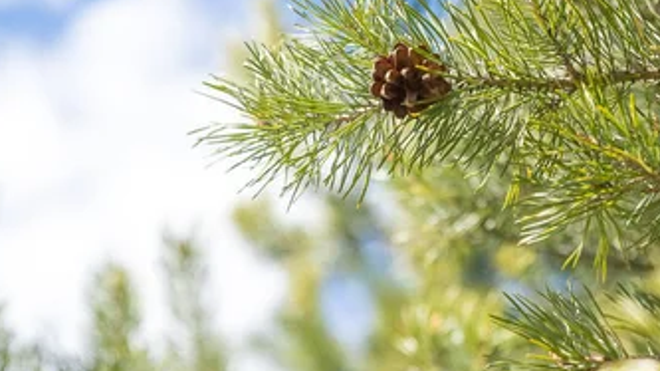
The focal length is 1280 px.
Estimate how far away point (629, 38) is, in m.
0.673
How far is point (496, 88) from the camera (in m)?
0.682
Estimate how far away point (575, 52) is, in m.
0.675
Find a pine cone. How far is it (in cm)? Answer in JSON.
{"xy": [409, 80], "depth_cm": 67.9}
